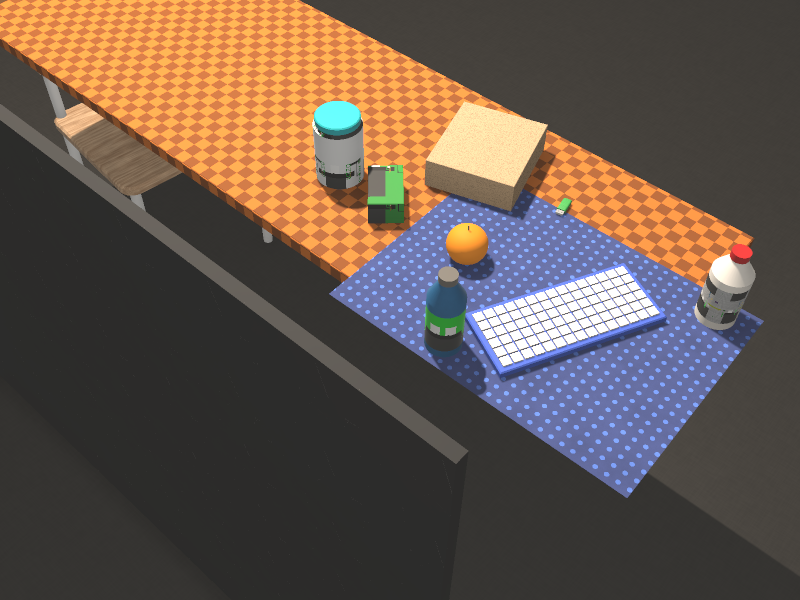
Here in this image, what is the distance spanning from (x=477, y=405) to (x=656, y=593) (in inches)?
25.86

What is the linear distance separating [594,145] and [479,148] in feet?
5.416

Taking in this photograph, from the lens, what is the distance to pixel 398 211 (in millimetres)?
1583

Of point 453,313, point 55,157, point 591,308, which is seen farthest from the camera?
point 591,308

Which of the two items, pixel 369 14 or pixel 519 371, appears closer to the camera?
pixel 519 371

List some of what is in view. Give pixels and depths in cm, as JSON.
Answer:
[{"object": "box", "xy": [385, 194], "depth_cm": 158.5}, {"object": "bottle", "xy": [725, 289], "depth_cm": 138.6}]

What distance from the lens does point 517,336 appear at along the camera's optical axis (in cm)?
141.9

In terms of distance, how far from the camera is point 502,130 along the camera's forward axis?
1683mm

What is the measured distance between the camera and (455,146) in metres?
1.652

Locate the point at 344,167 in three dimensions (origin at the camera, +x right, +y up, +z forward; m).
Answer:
(-0.100, 0.238, 1.616)

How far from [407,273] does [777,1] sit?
303.9 cm

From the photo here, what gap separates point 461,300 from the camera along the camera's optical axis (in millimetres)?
1331

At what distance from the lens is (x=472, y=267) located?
5.045ft

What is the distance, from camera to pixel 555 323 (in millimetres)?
1437

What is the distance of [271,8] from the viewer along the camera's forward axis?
205.5cm

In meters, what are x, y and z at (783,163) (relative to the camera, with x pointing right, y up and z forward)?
(1.333, 0.475, 3.133)

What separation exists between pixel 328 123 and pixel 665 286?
0.639 m

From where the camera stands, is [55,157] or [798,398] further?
[798,398]
